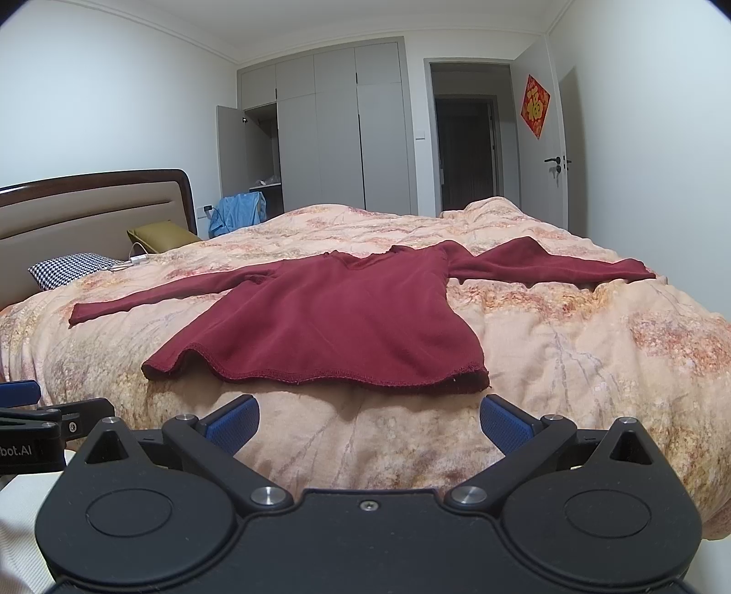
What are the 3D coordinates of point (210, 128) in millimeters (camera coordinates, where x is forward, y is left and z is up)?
(2553, 1459, 1705)

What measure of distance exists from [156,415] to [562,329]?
0.446 metres

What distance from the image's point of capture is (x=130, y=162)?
5.824ft

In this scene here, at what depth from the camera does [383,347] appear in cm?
32.5

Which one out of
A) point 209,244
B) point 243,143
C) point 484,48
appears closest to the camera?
point 209,244

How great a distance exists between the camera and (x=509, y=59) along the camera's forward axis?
2.318 meters

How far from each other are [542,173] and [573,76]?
38.21 inches

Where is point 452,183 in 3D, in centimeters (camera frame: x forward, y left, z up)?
(420.1, -108.7, 172.8)

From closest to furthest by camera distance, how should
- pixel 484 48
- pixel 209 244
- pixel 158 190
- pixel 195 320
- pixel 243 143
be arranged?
pixel 195 320 < pixel 209 244 < pixel 158 190 < pixel 484 48 < pixel 243 143

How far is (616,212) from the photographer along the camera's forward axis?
5.948 ft

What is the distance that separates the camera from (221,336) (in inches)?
12.62

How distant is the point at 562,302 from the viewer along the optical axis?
40.8 cm

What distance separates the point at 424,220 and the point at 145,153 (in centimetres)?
204.5

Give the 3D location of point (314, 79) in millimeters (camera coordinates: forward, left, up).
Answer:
(2704, 534, 2255)

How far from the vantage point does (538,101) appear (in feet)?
6.686

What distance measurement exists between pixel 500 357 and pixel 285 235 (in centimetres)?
125.7

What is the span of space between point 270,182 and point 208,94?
46.09 inches

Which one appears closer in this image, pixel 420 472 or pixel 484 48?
pixel 420 472

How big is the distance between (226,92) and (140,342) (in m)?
3.419

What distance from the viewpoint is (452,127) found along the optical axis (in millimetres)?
3958

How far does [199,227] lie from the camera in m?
2.605

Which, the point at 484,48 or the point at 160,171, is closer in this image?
the point at 160,171

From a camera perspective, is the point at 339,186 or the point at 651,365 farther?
the point at 339,186
